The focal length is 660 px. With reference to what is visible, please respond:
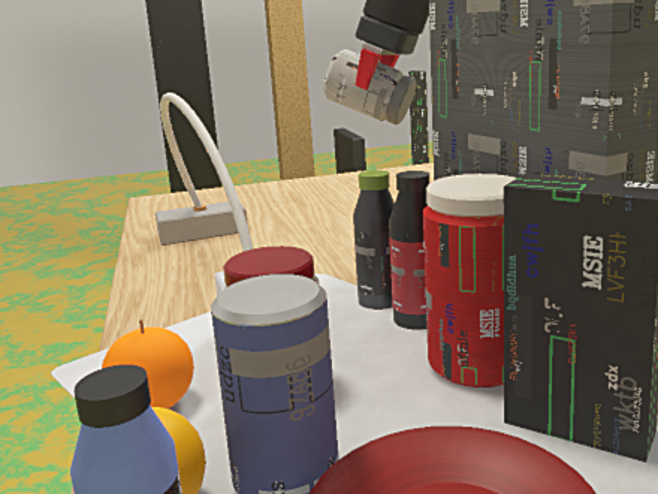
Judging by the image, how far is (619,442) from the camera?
1.335 feet

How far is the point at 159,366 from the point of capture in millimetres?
479

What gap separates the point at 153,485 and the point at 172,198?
2.909 feet

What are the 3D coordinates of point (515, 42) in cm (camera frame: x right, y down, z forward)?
(14.4, -15.8, 49.0)

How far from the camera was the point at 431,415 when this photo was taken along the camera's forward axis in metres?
0.471

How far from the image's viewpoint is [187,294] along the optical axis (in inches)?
28.54

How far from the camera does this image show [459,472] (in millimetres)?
400

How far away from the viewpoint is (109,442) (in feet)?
0.960

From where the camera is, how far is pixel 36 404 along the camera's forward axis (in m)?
1.880

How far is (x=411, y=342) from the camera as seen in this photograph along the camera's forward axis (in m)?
0.577

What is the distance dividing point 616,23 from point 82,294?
8.258ft

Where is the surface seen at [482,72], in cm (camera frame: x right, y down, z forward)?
(12.8, -14.5, 53.1)

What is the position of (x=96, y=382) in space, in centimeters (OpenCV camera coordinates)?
(-10.0, 5.8, 30.1)

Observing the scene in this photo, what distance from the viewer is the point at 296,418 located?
14.81 inches
